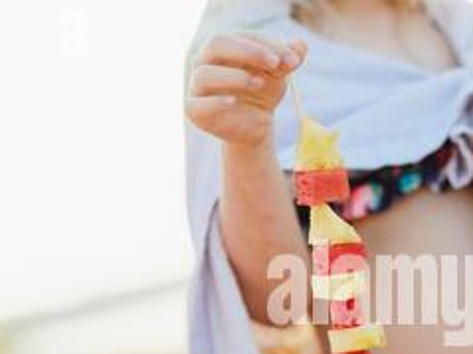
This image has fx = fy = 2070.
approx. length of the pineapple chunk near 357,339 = 3.1 centimetres
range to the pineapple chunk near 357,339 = 119.8 centimetres
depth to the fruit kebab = 119.3 centimetres
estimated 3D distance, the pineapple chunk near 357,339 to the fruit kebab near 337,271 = 4.1 centimetres
